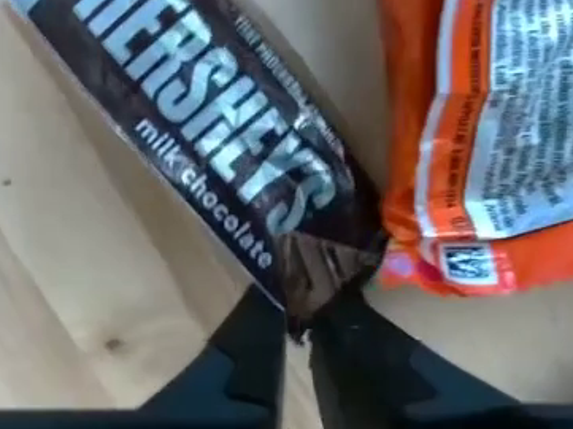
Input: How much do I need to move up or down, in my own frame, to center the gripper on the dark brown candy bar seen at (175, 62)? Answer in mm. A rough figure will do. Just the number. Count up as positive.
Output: 50
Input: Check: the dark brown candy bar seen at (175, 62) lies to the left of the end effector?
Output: yes
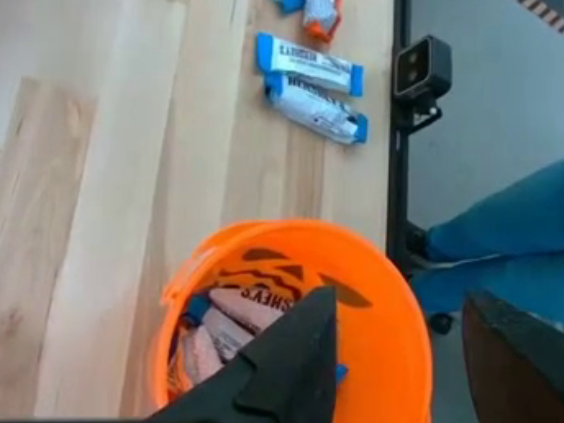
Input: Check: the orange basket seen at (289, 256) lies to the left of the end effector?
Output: yes
